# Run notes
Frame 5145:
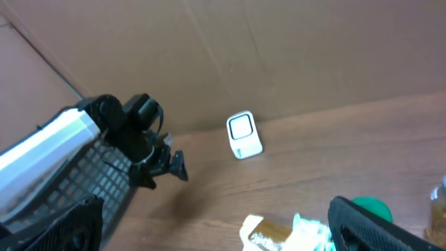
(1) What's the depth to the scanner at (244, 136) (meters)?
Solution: 0.690m, roughly.
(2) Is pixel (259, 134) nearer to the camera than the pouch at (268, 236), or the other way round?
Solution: Closer: the pouch at (268, 236)
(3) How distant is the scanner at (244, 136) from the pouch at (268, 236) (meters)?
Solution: Somewhere around 0.315m.
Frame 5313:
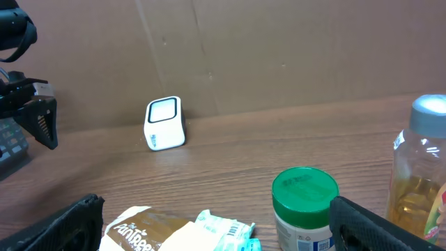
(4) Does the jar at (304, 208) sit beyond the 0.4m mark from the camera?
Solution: no
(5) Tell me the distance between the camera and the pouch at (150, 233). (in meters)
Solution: Depth: 0.239m.
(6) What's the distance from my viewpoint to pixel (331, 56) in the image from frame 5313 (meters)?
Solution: Estimated at 0.530m.
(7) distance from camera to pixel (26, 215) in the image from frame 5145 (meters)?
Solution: 0.524m from the camera.
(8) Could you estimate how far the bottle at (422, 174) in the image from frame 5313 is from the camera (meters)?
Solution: I'd say 0.185m.
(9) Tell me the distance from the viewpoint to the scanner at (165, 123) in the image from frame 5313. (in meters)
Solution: That's 0.519m.
